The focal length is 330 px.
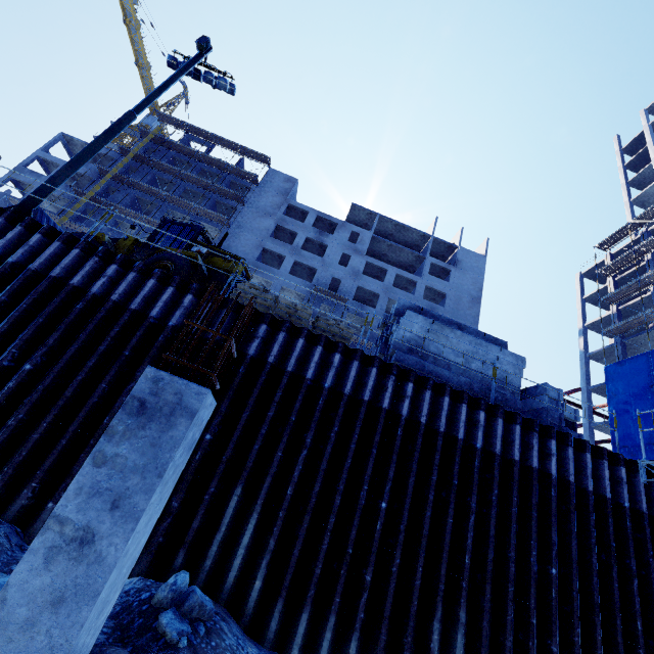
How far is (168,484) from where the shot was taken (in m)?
2.91

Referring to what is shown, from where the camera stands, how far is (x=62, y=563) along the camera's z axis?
7.61 feet

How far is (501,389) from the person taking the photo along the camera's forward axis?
9.63 metres

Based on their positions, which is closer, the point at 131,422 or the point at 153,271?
the point at 131,422

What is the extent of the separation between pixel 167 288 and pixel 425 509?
798 centimetres

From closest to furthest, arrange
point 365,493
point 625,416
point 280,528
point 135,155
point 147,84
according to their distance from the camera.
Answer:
point 280,528
point 365,493
point 625,416
point 135,155
point 147,84

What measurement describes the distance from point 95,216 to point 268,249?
18881mm

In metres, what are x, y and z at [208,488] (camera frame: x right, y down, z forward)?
(-2.34, 3.22, 6.50)

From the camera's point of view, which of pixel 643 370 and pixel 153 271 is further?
pixel 643 370

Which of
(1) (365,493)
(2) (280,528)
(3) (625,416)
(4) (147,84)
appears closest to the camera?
(2) (280,528)

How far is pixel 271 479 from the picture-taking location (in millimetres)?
6781

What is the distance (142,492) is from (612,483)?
10908 mm

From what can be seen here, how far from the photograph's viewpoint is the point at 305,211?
42.5 meters

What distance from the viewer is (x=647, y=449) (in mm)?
24641

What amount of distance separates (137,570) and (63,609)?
4565 millimetres

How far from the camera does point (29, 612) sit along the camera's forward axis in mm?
2182

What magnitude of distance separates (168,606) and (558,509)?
8.46 meters

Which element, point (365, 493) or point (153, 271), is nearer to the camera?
point (365, 493)

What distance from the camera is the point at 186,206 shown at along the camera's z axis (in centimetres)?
3791

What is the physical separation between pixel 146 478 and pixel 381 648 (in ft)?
20.4

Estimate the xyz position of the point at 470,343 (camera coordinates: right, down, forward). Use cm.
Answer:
(445, 52, 1013)

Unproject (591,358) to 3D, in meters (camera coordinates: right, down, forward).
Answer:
(29.01, 3.42, 35.91)

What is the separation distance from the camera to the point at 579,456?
8.52m
